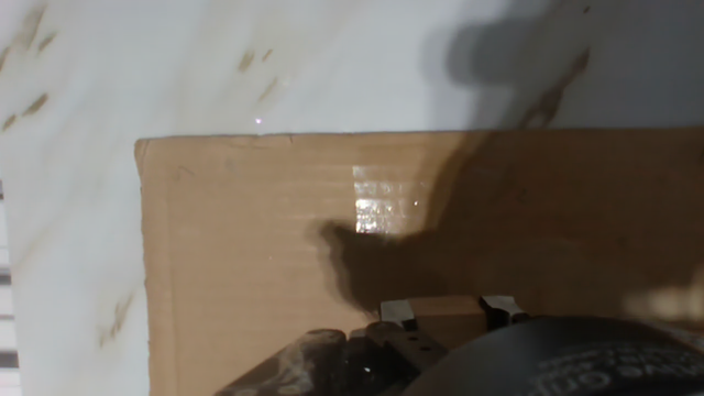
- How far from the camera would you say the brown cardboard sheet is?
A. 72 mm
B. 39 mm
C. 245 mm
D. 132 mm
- C.
